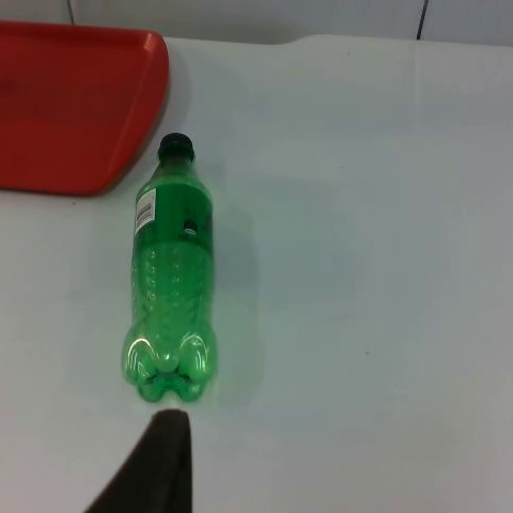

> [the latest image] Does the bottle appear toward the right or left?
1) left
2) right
1
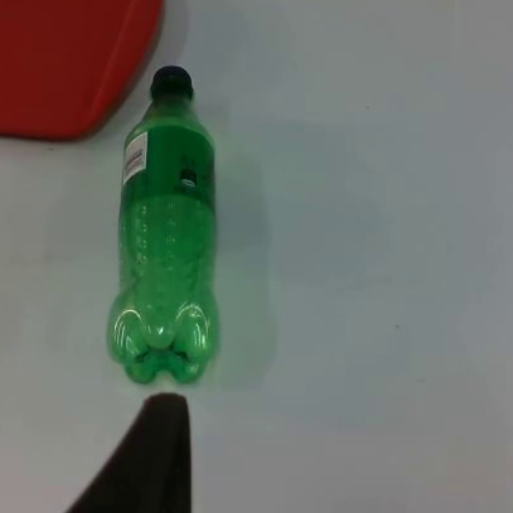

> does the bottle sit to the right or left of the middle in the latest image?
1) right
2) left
2
